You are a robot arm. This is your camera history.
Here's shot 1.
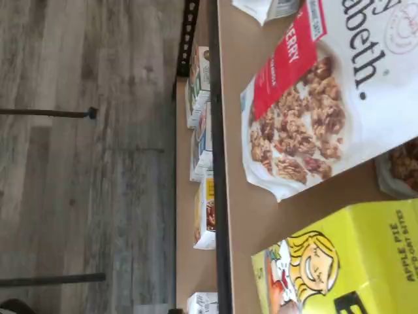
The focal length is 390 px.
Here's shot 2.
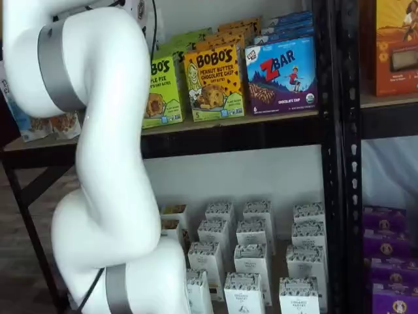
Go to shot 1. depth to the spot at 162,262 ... 102 cm
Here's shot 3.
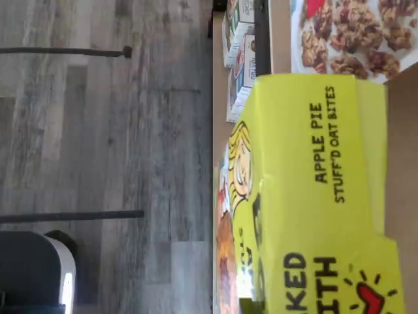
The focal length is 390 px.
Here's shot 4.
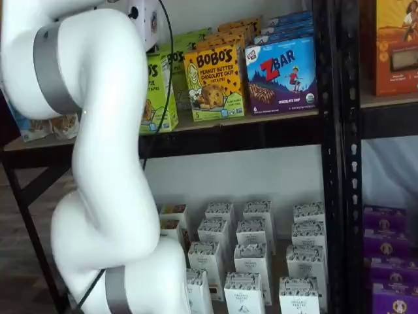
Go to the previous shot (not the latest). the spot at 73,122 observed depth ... 106 cm
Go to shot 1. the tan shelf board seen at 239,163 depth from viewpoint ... 36 cm
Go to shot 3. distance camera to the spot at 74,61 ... 111 cm
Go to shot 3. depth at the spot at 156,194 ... 102 cm
